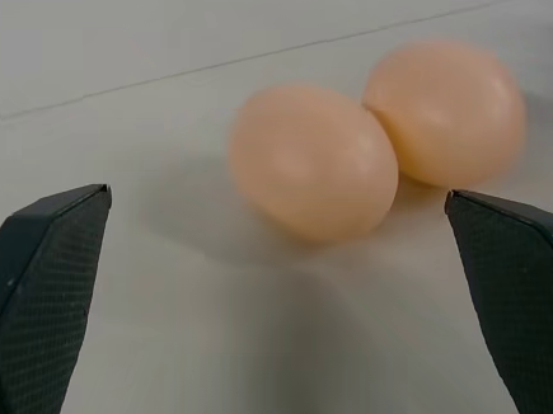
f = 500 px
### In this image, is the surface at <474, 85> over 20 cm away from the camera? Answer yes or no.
no

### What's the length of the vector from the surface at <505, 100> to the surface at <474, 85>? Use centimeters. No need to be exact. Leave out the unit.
1

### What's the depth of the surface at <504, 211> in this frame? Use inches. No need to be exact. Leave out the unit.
3

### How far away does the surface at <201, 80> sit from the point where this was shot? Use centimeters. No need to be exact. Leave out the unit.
21

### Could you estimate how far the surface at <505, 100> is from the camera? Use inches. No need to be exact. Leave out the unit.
5

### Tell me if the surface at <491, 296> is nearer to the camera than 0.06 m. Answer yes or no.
no

